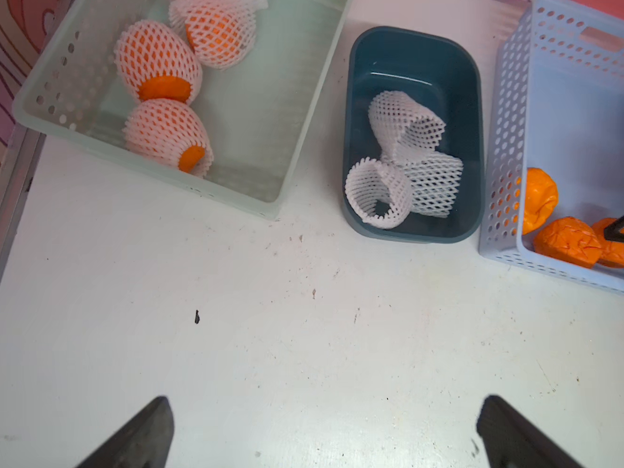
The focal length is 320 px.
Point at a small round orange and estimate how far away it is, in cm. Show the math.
Location: (542, 196)
Endpoints: (539, 227), (543, 171)
Size in pixels = √((543 − 539)² + (227 − 171)²) = 56 px
Actual size ≈ 6.4 cm
Distance from the camera = focal length × actual size / size in pixels = 320 × 6.4 / 56 = 36.6 cm
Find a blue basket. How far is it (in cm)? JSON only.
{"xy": [595, 84], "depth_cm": 49.4}
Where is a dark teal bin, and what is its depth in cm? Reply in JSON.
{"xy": [413, 62], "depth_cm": 42.1}
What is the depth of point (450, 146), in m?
0.42
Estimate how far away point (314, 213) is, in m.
0.39
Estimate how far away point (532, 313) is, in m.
0.41
